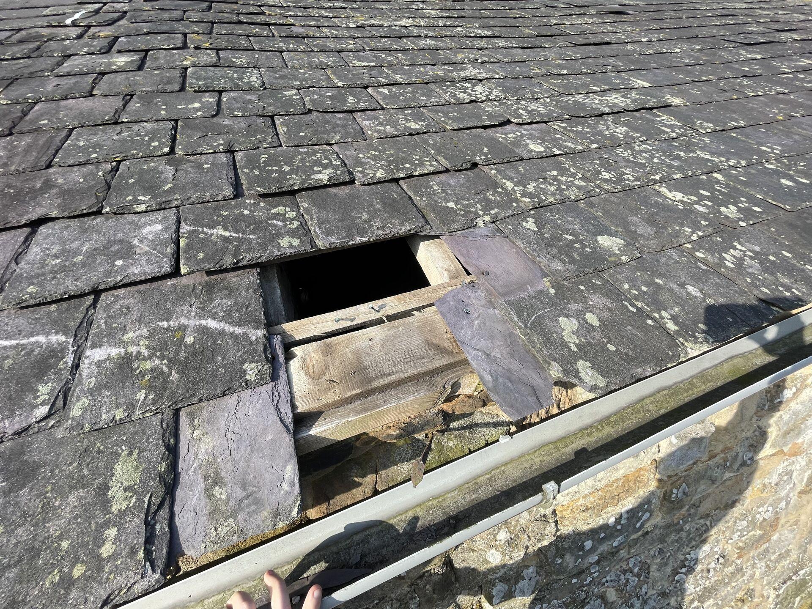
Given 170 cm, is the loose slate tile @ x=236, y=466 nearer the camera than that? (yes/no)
Yes.
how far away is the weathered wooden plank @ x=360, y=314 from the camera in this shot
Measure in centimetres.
90.8 cm.
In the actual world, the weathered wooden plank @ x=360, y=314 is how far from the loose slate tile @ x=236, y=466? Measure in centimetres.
34.4 cm.
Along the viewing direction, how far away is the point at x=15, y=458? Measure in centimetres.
67.5 cm.
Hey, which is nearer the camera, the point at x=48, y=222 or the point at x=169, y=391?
The point at x=169, y=391.
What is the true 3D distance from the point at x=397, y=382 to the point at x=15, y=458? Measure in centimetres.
57.2 cm.
